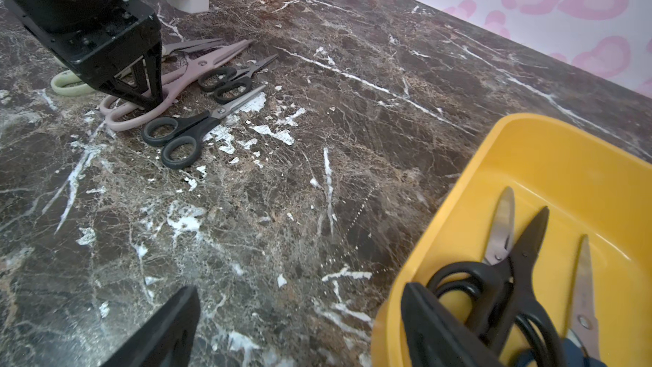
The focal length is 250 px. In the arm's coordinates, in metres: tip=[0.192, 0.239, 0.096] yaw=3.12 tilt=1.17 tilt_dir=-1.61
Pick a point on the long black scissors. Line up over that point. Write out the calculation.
Long black scissors: pixel (234, 78)
Going straight down, the gripper lands at: (289, 335)
Gap right in the picture: about -0.076 m
Gap up in the picture: about 0.243 m
Picture right, in the arm's axes = (cos(yaw), sin(yaw)) = (cos(3.12), sin(3.12)) = (-1.000, 0.022)
Picture up, in the arm's axes = (-sin(yaw), cos(yaw)) = (-0.022, -1.000)
Move = gap right * picture right + gap up * picture up = -0.076 * (-1.000, 0.022) + 0.243 * (-0.022, -1.000) = (0.071, -0.245) m
Goal = tip + move = (0.192, 0.239) + (0.071, -0.245) = (0.263, -0.006) m
Length of the move = sqrt(0.071^2 + (-0.245)^2) = 0.255 m
Lined up before the move (within 0.02 m)? 0.255 >= 0.02, so no
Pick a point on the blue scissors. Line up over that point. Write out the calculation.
Blue scissors: pixel (582, 352)
Going straight down, the gripper lands at: (289, 335)
Gap right in the picture: about 0.185 m
Gap up in the picture: about -0.006 m
Picture right, in the arm's axes = (cos(yaw), sin(yaw)) = (cos(3.12), sin(3.12)) = (-1.000, 0.022)
Picture up, in the arm's axes = (-sin(yaw), cos(yaw)) = (-0.022, -1.000)
Move = gap right * picture right + gap up * picture up = 0.185 * (-1.000, 0.022) + (-0.006) * (-0.022, -1.000) = (-0.185, 0.010) m
Goal = tip + move = (0.192, 0.239) + (-0.185, 0.010) = (0.007, 0.249) m
Length of the move = sqrt((-0.185)^2 + 0.010^2) = 0.185 m
Lined up before the move (within 0.02 m)? 0.185 >= 0.02, so no
